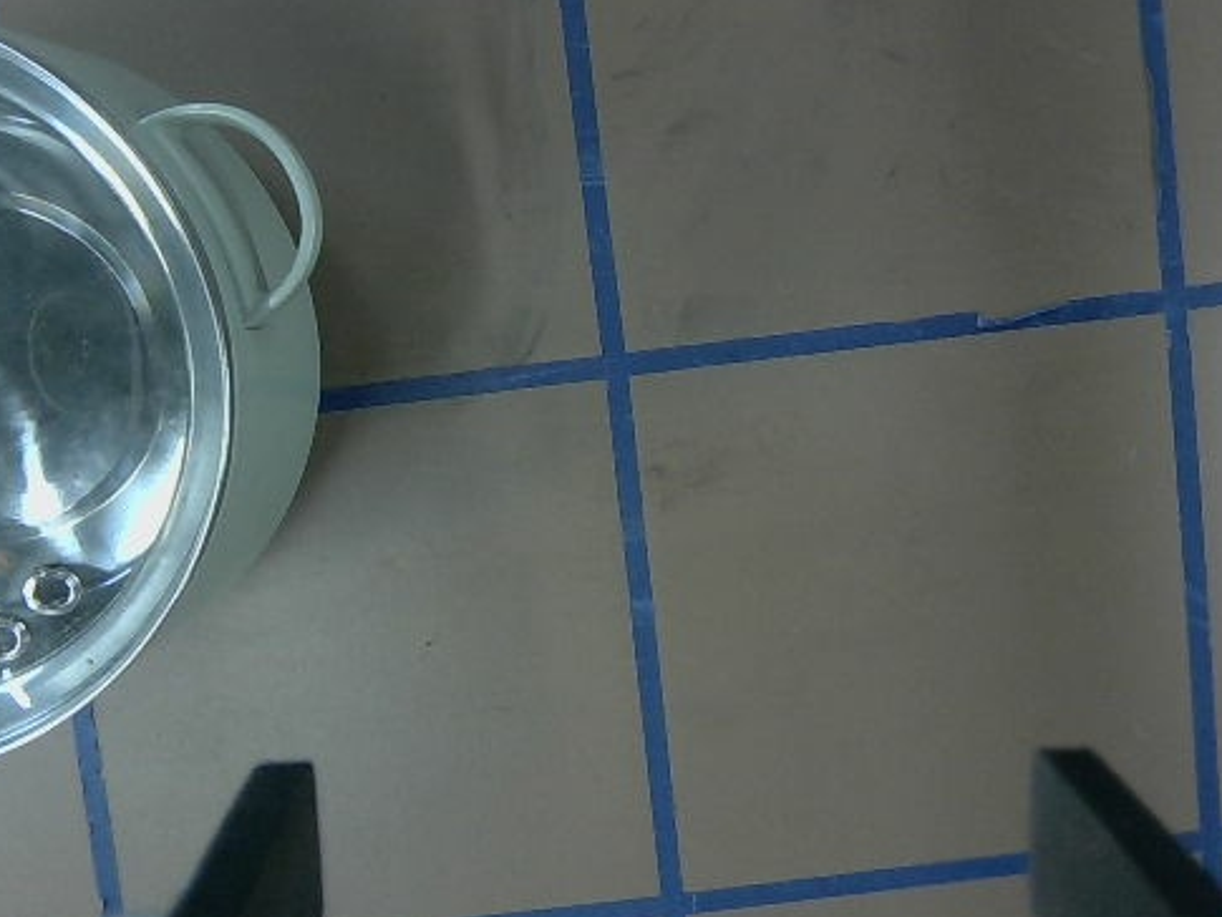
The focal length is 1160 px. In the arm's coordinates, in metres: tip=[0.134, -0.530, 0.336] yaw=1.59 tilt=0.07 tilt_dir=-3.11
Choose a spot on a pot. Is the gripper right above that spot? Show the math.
Pot: at (44, 343)
Where the gripper would land: (611, 471)
Error right in the image ≈ -0.197 m
Error up in the image ≈ 0.060 m
Image right, in the arm's axes = (cos(yaw), sin(yaw)) = (cos(1.59), sin(1.59)) = (-0.019, 1.000)
Image up, in the arm's axes = (-sin(yaw), cos(yaw)) = (-1.000, -0.019)
Move = error right · image right + error up · image up = -0.197 · (-0.019, 1.000) + 0.060 · (-1.000, -0.019) = (-0.056, -0.198) m
New position = tip + move = (0.134, -0.530) + (-0.056, -0.198) = (0.078, -0.728) m
Distance to move = √((-0.056)² + (-0.198)²) = 0.206 m
Lined up (within 0.02 m)? 0.206 ≥ 0.02, so no
